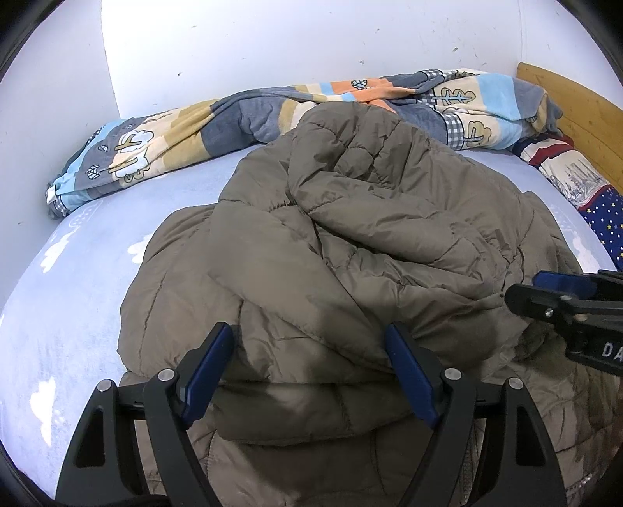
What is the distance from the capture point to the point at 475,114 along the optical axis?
0.412 metres

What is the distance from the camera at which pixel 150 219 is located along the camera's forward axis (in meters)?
0.346

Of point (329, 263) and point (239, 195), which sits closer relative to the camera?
point (329, 263)

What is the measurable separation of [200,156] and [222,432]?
20.99 inches

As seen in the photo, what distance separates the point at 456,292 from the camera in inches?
4.38

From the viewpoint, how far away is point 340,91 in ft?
1.599

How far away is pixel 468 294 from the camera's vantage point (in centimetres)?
11.0

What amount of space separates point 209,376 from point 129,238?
0.363 m

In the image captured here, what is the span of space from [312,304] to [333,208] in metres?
0.057

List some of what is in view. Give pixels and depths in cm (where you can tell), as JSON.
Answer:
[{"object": "star-print pillow", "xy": [599, 218]}, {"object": "bed", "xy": [78, 296]}, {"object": "patchwork blanket", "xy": [187, 133], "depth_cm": 43.5}]

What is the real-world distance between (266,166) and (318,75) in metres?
0.852

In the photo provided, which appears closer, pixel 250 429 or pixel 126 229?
pixel 250 429

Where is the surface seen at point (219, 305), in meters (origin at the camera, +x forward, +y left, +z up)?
(0.129, 0.052, -0.025)

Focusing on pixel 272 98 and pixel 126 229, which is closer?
pixel 126 229

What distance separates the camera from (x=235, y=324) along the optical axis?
120mm

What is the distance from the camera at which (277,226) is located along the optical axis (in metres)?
0.139

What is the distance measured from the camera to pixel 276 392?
109 mm

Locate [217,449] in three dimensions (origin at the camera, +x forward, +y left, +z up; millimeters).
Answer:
(102, 55, -112)
